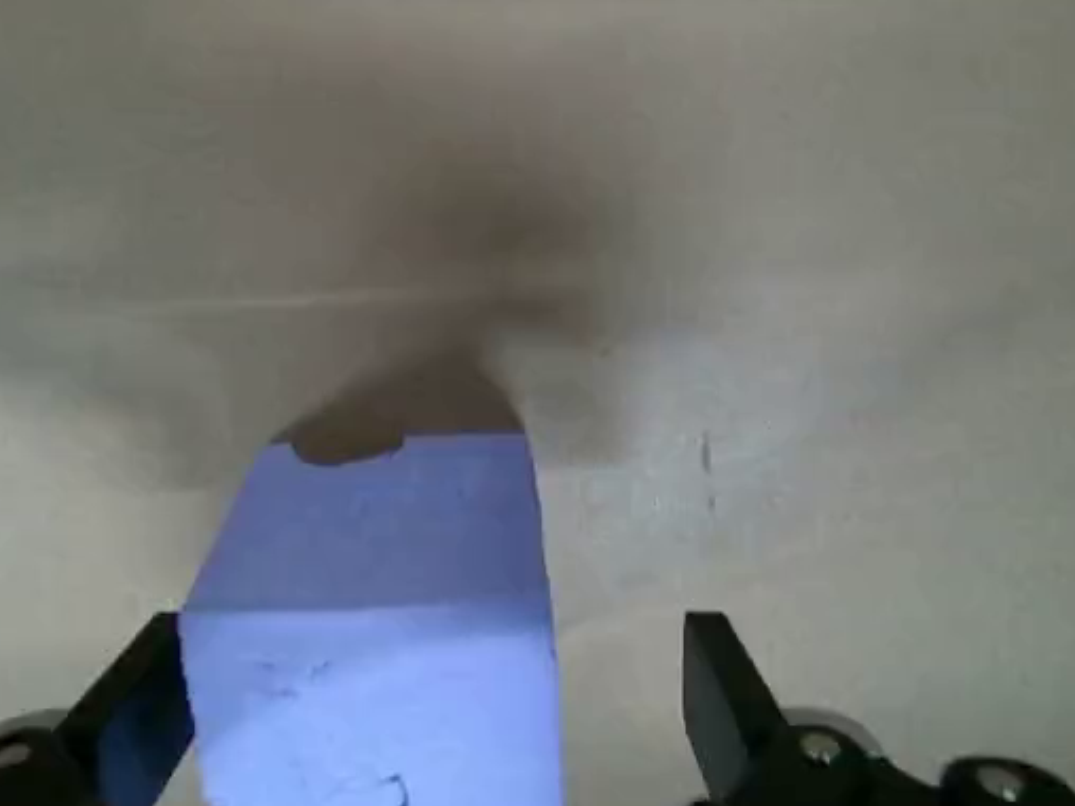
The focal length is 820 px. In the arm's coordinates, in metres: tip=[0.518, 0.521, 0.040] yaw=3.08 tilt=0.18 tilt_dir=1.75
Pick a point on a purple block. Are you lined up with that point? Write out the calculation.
Purple block: at (375, 646)
Spot straight below the gripper: (448, 618)
Offset right in the image ≈ -0.010 m
Offset up in the image ≈ 0.018 m, after correcting for the viewing angle (in raw pixels, the point is below the landing spot)
Image right, in the arm's axes = (cos(yaw), sin(yaw)) = (cos(3.08), sin(3.08)) = (-0.998, 0.062)
Image up, in the arm's axes = (-sin(yaw), cos(yaw)) = (-0.062, -0.998)
Move = offset right * image right + offset up * image up = -0.010 * (-0.998, 0.062) + 0.018 * (-0.062, -0.998) = (0.009, -0.019) m
Target = tip + move = (0.518, 0.521) + (0.009, -0.019) = (0.527, 0.502) m
Distance to move = sqrt(0.009^2 + (-0.019)^2) = 0.021 m
Lined up (within 0.02 m)? 0.021 >= 0.02, so no
